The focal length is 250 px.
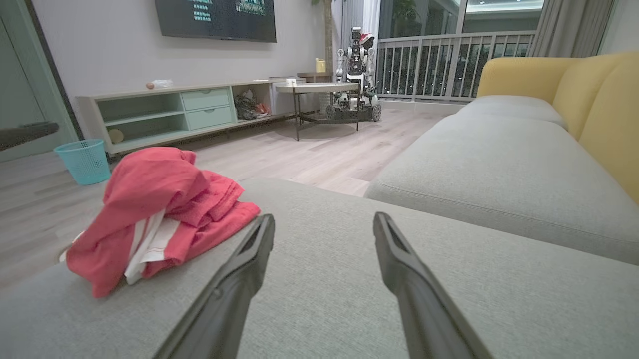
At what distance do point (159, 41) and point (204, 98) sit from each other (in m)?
0.52

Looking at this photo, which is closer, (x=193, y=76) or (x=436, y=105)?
(x=193, y=76)

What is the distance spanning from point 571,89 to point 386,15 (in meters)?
2.90

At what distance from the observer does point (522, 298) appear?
0.23 metres

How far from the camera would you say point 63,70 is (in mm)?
1454

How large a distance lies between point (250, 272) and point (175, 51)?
8.106 ft

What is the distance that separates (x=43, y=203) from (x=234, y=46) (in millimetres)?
1953

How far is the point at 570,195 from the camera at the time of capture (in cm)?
47.5

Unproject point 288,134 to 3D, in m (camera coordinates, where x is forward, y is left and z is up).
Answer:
(2.559, 0.323, 0.461)

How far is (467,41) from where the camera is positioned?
3.08m

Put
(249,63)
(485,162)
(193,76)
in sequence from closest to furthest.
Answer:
(485,162) < (193,76) < (249,63)

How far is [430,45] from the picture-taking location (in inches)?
132.37

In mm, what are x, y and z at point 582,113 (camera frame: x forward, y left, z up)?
(1142, -1269, 318)

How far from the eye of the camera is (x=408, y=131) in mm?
2435

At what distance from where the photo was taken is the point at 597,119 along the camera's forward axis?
0.94m

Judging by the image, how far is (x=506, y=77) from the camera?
83.84 inches

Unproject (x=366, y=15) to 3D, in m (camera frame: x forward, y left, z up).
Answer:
(3.548, -0.679, 2.378)

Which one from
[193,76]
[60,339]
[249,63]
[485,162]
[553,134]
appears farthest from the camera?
[249,63]

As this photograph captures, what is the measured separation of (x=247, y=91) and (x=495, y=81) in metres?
2.42

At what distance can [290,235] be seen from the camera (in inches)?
13.56

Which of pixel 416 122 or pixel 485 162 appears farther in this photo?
pixel 416 122

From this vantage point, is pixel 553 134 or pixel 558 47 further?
pixel 558 47

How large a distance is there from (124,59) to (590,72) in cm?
283.7
